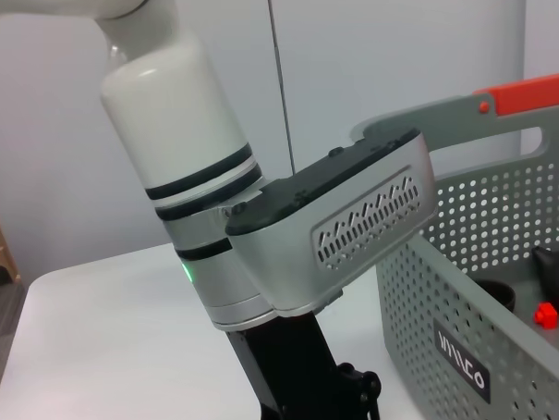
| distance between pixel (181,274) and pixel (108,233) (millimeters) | 176 |
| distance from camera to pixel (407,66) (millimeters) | 753 |
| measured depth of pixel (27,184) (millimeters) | 716 |
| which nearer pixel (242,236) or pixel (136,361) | pixel (242,236) |
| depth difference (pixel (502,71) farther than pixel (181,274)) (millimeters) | 137 |
